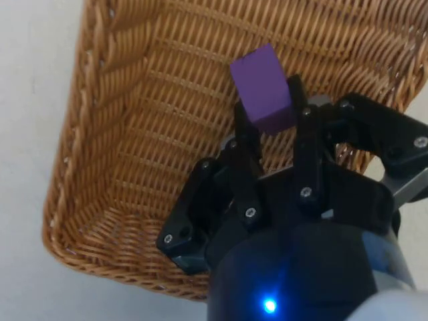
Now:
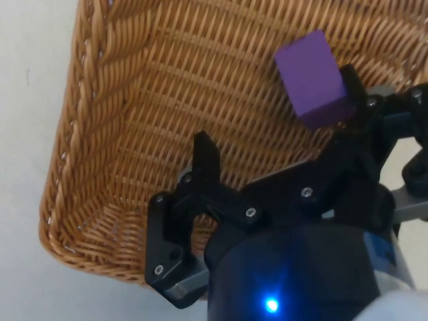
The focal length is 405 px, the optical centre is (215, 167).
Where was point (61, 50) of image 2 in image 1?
[64, 59]
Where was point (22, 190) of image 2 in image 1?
[25, 194]
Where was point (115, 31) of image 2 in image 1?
[116, 42]
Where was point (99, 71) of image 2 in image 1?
[100, 79]
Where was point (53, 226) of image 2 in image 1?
[55, 228]
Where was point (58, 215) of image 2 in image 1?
[60, 217]
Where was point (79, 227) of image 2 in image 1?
[80, 229]
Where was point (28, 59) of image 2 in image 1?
[32, 68]
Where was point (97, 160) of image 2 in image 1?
[98, 164]
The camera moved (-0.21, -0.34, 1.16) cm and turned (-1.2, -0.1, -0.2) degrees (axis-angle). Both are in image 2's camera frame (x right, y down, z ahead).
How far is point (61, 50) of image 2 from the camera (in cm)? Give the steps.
Match in image 1: (64, 59)
Lens distortion: small
With the camera's turn undone = (64, 59) rotated by (1.2, 0.1, 0.2) degrees = (64, 49)
Parallax in x = 64 − 61 = 3 px, too small to triangulate
Depth ≈ 28.4 cm
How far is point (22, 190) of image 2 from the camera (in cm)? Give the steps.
Match in image 1: (25, 194)
Lens distortion: small
With the camera's turn undone = (25, 194) rotated by (1.2, 0.1, 0.2) degrees = (26, 185)
Parallax in y = 185 − 190 = -5 px, too small to triangulate
Depth ≈ 35.4 cm
